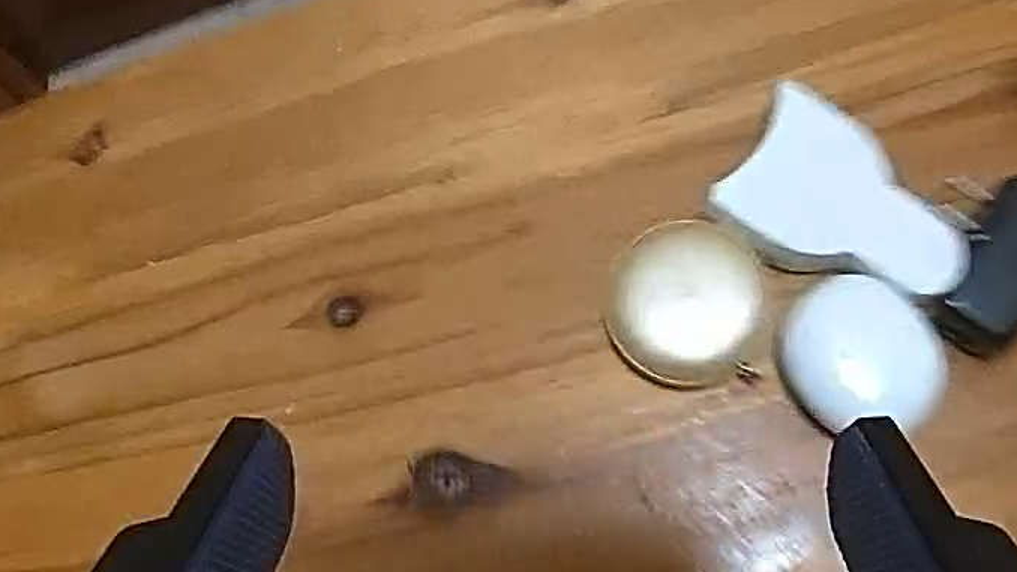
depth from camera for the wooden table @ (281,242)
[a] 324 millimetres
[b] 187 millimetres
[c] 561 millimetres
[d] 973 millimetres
[a]
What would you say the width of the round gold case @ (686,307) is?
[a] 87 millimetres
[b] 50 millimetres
[b]
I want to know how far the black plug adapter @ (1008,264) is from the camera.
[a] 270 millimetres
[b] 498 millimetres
[a]
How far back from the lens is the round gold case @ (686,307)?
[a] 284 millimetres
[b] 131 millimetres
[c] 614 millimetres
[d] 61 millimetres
[a]
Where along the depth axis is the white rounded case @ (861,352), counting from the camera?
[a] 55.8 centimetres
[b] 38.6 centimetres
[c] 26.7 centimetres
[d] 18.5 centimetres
[c]
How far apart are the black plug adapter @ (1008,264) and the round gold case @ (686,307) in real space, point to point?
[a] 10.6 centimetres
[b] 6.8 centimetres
[a]
